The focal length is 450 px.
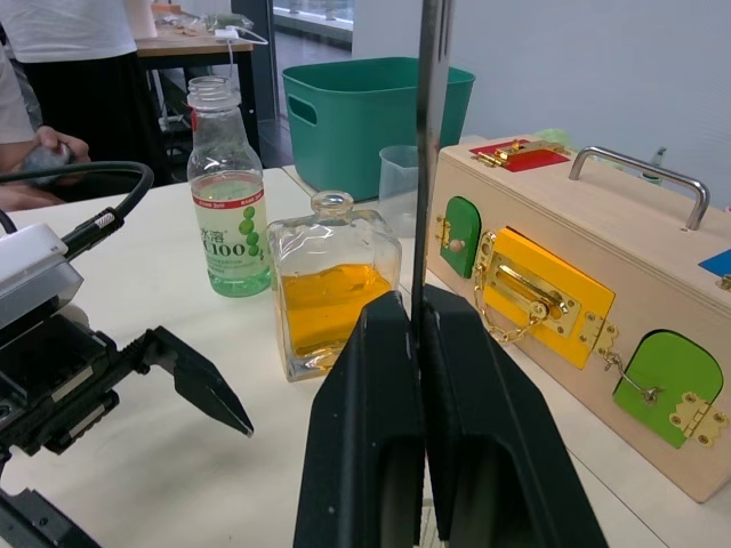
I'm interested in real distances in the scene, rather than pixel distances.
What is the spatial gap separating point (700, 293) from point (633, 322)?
46 millimetres

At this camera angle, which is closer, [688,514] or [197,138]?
[688,514]

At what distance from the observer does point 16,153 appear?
0.942 m

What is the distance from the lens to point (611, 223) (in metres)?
0.309

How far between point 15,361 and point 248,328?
225mm

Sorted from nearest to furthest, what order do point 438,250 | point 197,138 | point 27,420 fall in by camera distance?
point 27,420
point 197,138
point 438,250

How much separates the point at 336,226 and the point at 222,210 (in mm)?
125

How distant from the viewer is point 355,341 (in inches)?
2.84

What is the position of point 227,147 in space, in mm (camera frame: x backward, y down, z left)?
(-366, -101, 114)

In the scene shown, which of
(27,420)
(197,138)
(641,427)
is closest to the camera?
(27,420)

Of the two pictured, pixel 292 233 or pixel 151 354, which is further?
pixel 292 233

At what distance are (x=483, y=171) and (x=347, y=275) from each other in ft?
0.514

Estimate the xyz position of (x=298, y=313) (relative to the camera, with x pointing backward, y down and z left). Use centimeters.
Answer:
(-32.0, 3.0, 4.8)

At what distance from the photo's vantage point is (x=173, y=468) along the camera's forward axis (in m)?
0.280

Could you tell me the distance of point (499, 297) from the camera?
381mm

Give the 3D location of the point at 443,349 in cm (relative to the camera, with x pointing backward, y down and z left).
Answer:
(-6.9, 1.2, -1.2)

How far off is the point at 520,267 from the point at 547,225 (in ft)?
0.132

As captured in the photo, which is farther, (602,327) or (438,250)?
(438,250)

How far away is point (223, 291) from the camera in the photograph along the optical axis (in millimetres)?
423

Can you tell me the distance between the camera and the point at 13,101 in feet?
2.995

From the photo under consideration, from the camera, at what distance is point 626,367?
298 millimetres

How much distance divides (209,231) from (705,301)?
36.2 centimetres

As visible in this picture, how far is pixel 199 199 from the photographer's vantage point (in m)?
0.379
